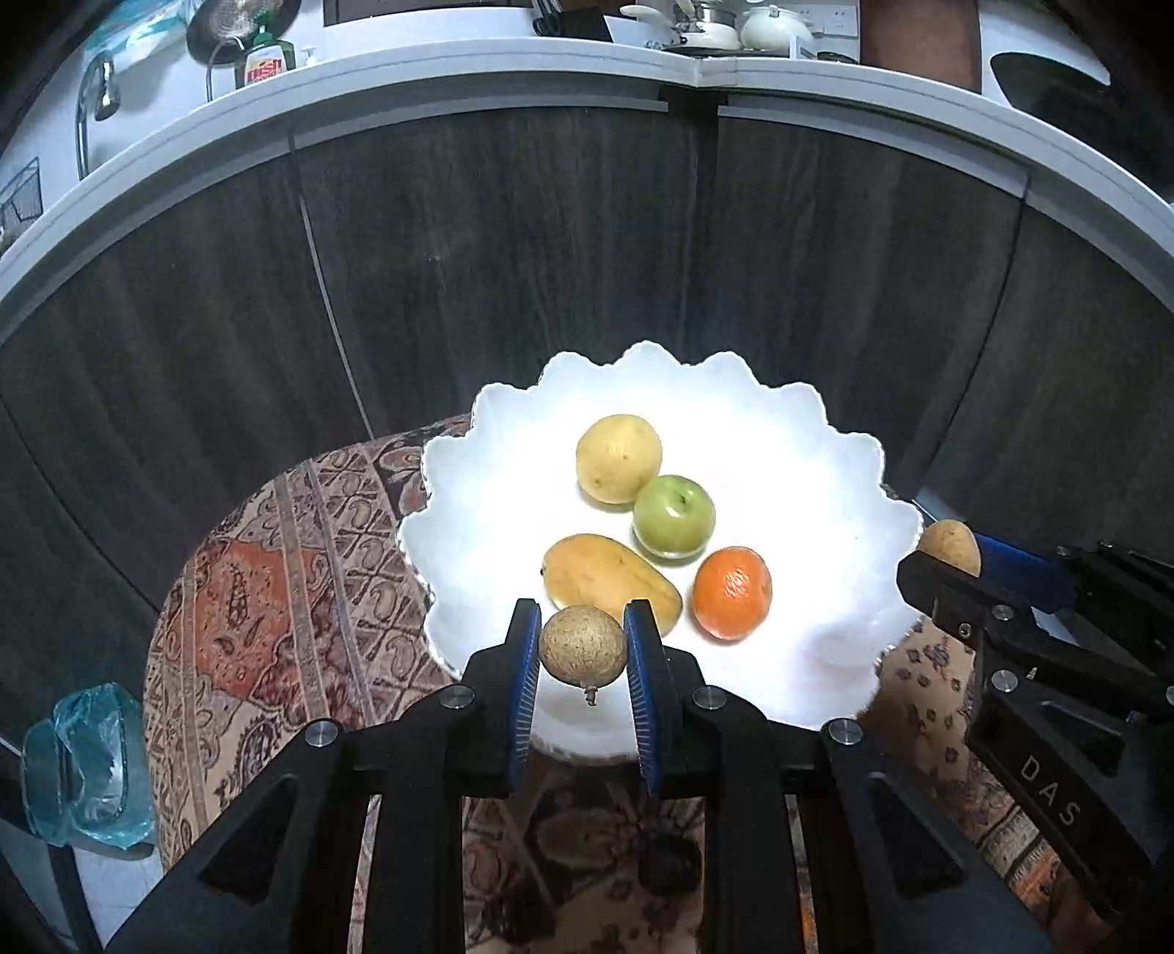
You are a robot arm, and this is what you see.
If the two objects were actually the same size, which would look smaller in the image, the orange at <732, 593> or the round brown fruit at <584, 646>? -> the orange
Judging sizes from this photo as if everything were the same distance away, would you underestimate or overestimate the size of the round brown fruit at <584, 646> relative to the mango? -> overestimate
